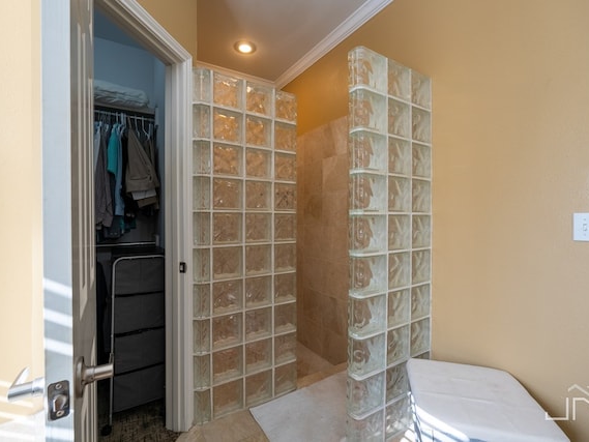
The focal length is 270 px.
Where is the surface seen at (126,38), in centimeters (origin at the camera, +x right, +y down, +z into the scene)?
(-145, -158, 234)

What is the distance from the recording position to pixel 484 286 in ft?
4.50

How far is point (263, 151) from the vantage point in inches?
71.9

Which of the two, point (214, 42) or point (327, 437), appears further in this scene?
point (214, 42)

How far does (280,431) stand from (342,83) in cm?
246

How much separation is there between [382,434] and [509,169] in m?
1.41

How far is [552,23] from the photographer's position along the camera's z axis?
116 cm

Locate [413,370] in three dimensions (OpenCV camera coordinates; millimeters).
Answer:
(557, 701, 1307)

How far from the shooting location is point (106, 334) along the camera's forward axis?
1784 millimetres

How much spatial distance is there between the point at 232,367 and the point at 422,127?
1832mm

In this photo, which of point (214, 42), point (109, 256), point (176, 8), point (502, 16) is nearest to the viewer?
point (502, 16)

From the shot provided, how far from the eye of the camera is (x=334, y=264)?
2387 millimetres

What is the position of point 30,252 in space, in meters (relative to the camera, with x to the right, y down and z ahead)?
(-0.77, 0.09, 0.78)

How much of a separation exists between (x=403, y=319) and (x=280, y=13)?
223 centimetres

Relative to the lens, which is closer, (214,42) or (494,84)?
(494,84)

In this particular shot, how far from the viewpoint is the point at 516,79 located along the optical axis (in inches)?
49.6

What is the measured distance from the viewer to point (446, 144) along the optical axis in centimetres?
151

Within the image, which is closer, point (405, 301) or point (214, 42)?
point (405, 301)

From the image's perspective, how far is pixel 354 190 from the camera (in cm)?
130

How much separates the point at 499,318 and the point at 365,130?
42.5 inches

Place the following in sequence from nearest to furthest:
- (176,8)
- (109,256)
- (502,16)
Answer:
(502,16) < (176,8) < (109,256)

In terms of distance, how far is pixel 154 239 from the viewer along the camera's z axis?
236 centimetres

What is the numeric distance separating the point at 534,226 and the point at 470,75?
0.80 meters
